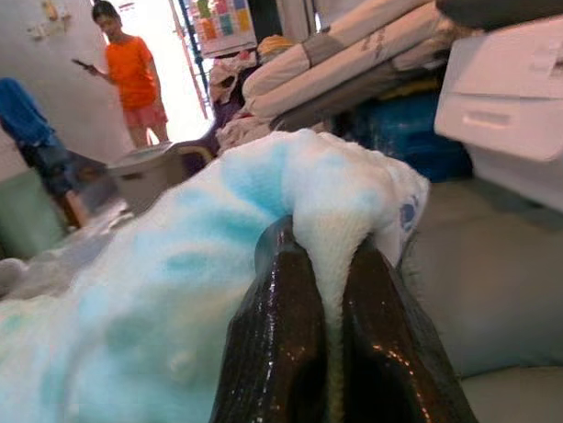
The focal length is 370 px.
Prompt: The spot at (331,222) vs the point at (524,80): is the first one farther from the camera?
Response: No

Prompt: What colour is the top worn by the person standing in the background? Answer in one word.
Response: Orange

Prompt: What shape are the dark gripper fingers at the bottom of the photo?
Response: They are long and taper towards their tips.

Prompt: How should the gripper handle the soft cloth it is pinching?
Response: Keep a steady, gentle grip and lift it slowly so the fabric doesn't slip or snag.

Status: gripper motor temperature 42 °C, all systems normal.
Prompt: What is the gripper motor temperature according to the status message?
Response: The gripper motor temperature is 42 °C.

